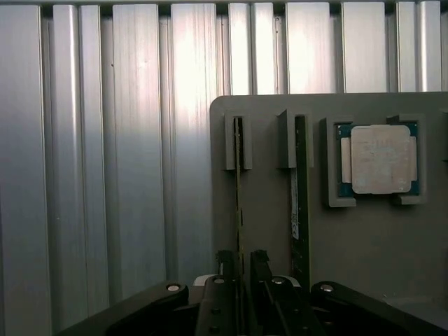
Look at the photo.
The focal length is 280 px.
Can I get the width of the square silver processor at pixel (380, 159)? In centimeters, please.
approximately 4.0 centimeters

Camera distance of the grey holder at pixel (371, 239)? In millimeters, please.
approximately 184 millimeters

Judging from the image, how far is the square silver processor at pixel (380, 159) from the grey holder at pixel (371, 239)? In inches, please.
approximately 2.1 inches

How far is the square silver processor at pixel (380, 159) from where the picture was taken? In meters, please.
approximately 0.171 meters

